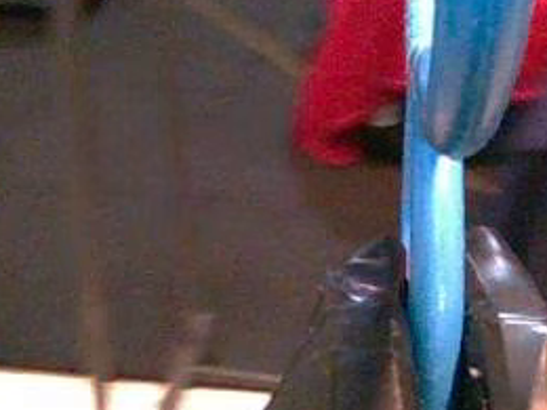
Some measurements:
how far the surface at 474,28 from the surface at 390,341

around 29 mm

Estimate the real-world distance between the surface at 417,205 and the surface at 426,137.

around 7 mm

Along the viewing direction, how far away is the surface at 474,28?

around 66 mm

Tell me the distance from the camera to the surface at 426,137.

around 77 mm

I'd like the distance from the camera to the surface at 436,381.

around 77 mm

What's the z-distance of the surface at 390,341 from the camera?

around 77 mm

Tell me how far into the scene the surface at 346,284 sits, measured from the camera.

around 86 mm

